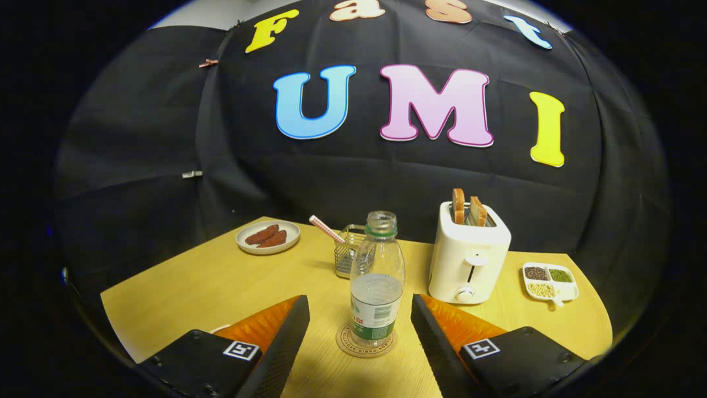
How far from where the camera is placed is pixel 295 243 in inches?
22.51

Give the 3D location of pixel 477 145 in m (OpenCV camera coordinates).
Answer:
(0.353, -0.184, 0.524)

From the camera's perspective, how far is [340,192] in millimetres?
716

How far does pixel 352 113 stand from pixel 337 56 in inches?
11.00

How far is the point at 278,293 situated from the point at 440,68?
79.7 centimetres

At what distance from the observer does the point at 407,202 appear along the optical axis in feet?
2.10

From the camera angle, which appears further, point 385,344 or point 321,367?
point 385,344

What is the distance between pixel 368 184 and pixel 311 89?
1.451 ft

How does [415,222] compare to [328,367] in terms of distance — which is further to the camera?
[415,222]

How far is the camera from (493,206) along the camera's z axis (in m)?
0.55

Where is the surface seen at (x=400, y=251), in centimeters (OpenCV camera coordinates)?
(4.5, 5.8, 19.9)

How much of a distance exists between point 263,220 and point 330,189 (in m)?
0.32

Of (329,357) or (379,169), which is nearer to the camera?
(329,357)

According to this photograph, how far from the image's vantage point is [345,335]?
23.9 cm

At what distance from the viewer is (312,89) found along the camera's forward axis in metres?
0.66

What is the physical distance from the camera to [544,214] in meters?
0.48

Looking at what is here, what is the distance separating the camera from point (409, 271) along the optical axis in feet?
1.39
